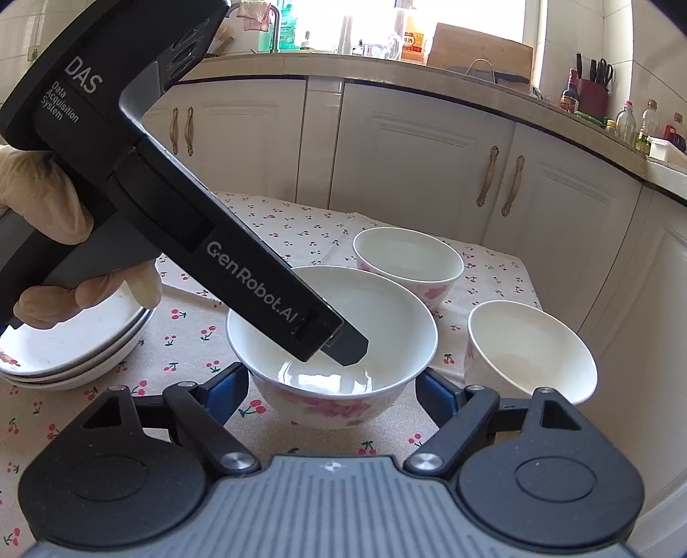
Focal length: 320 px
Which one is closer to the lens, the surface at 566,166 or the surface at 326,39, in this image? The nearer one is the surface at 566,166.
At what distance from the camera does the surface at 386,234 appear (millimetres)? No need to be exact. That's 336 mm.
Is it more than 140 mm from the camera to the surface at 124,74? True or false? false
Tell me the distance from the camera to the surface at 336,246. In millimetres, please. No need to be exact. Looks like 404 mm.
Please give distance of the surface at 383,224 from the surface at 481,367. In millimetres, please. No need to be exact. Somewhere around 342 mm.
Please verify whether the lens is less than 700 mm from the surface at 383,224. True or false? true
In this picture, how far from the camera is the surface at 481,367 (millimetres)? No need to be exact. I'd estimate 182 mm.
